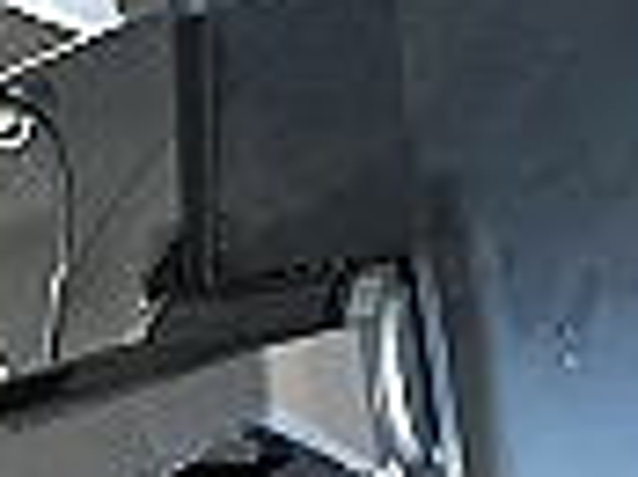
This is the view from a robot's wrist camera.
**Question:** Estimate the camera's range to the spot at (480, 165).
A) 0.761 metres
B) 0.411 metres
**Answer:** B

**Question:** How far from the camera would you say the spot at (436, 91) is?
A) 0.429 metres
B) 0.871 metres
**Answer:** A

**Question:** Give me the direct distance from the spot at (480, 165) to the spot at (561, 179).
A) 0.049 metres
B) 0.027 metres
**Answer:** A

